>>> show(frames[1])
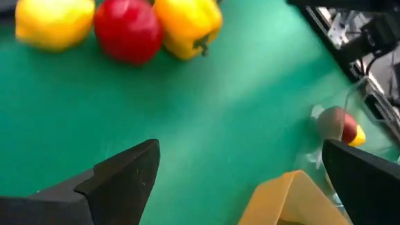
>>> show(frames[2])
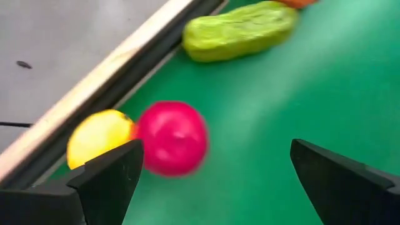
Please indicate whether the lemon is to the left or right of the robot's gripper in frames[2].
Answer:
left
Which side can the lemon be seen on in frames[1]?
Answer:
left
